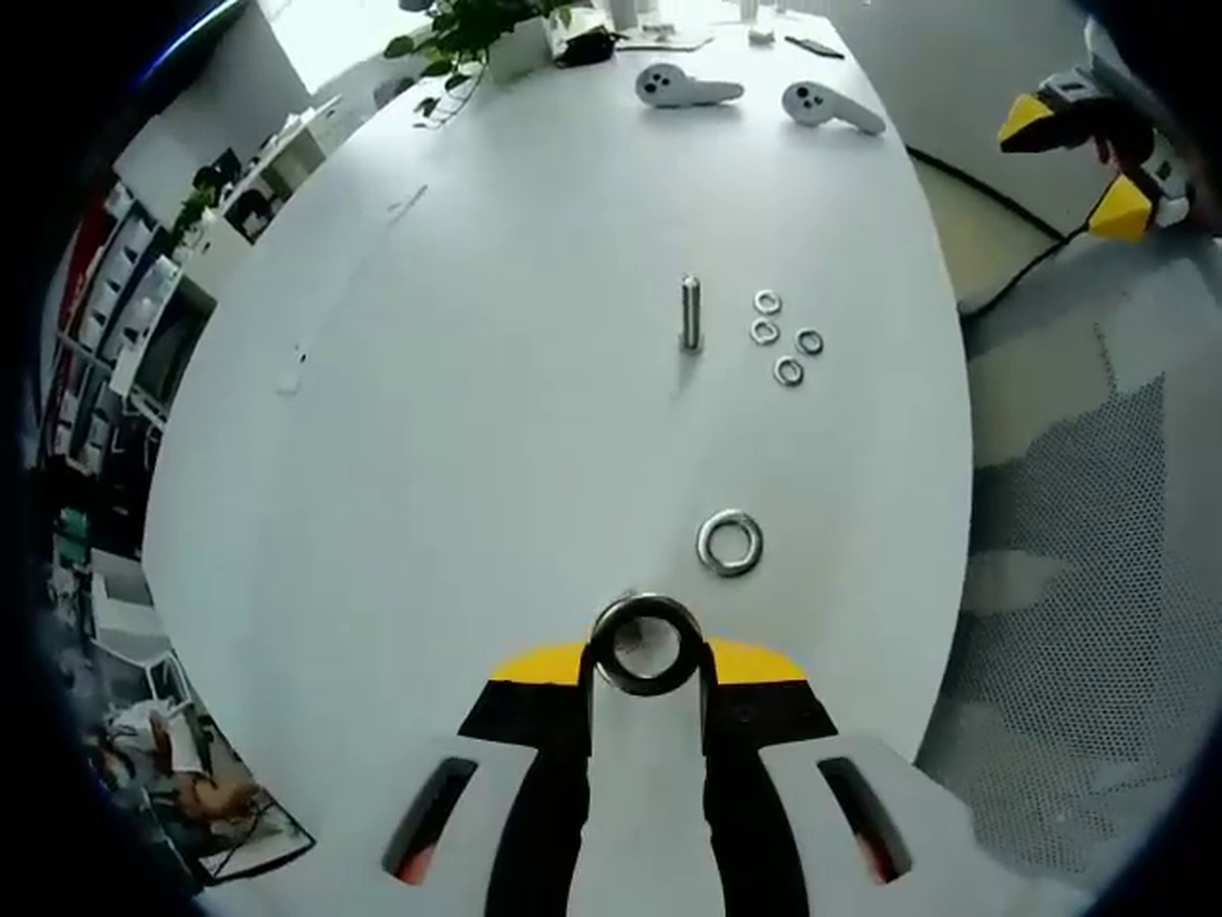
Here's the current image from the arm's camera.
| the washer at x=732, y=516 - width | 3.5 centimetres |
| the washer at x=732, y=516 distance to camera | 21.3 centimetres |
